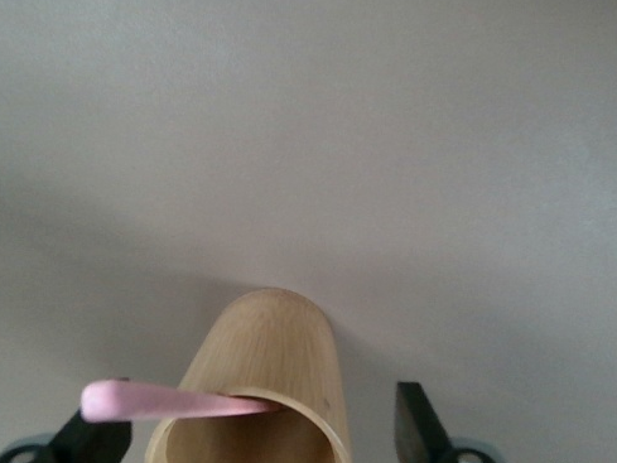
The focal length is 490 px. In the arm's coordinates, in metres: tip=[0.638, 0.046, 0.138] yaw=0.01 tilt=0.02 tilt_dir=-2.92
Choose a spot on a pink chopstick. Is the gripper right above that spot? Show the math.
Pink chopstick: at (173, 400)
Going straight down, the gripper lands at: (281, 307)
Offset right in the image ≈ -0.021 m
Offset up in the image ≈ 0.017 m, after correcting for the viewing angle (in raw pixels, the point is below the landing spot)
Image right, in the arm's axes = (cos(yaw), sin(yaw)) = (cos(0.01), sin(0.01)) = (1.000, 0.010)
Image up, in the arm's axes = (-sin(yaw), cos(yaw)) = (-0.010, 1.000)
Move = offset right · image right + offset up · image up = -0.021 · (1.000, 0.010) + 0.017 · (-0.010, 1.000) = (-0.021, 0.017) m
New position = tip + move = (0.638, 0.046) + (-0.021, 0.017) = (0.617, 0.063) m
Length of the move = √((-0.021)² + 0.017²) = 0.027 m
Lined up (within 0.02 m)? 0.027 ≥ 0.02, so no
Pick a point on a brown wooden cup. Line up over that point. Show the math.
Brown wooden cup: at (259, 424)
Going straight down, the gripper lands at: (281, 307)
Offset right in the image ≈ -0.015 m
Offset up in the image ≈ -0.075 m
Image right, in the arm's axes = (cos(yaw), sin(yaw)) = (cos(0.01), sin(0.01)) = (1.000, 0.010)
Image up, in the arm's axes = (-sin(yaw), cos(yaw)) = (-0.010, 1.000)
Move = offset right · image right + offset up · image up = -0.015 · (1.000, 0.010) + (-0.075) · (-0.010, 1.000) = (-0.014, -0.075) m
New position = tip + move = (0.638, 0.046) + (-0.014, -0.075) = (0.624, -0.029) m
Length of the move = √((-0.014)² + (-0.075)²) = 0.076 m
Lined up before moving (within 0.02 m)? 0.076 ≥ 0.02, so no
